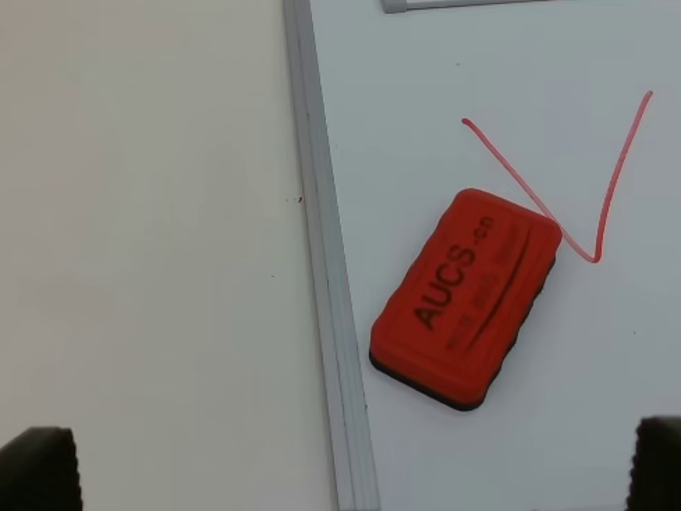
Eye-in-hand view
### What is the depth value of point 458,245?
About 42.3 cm.

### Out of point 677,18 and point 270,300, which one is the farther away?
Point 677,18.

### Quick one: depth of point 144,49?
About 54.5 cm.

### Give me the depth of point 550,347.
About 41.7 cm.

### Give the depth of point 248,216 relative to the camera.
About 46.2 cm.

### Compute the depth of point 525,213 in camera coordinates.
About 43.6 cm.

